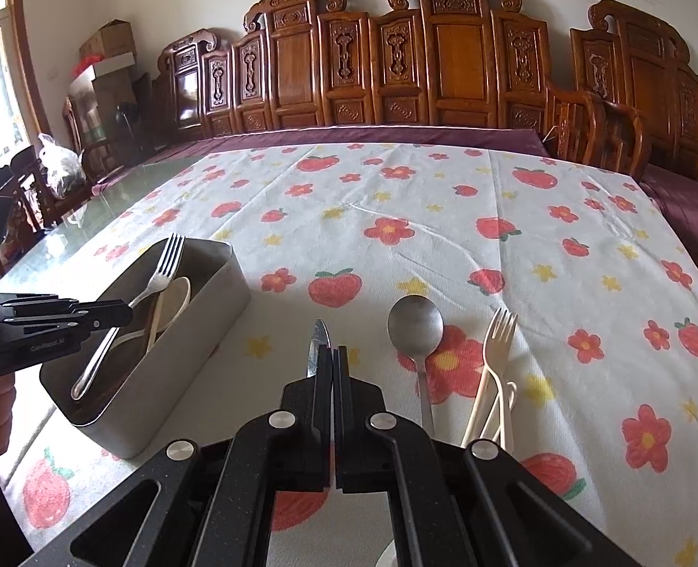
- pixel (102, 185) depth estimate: 47.9 in
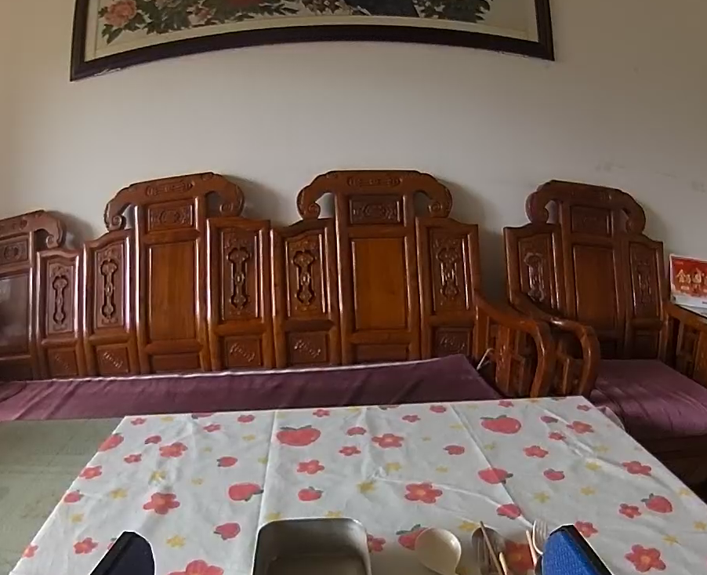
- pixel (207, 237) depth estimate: 62.5 in
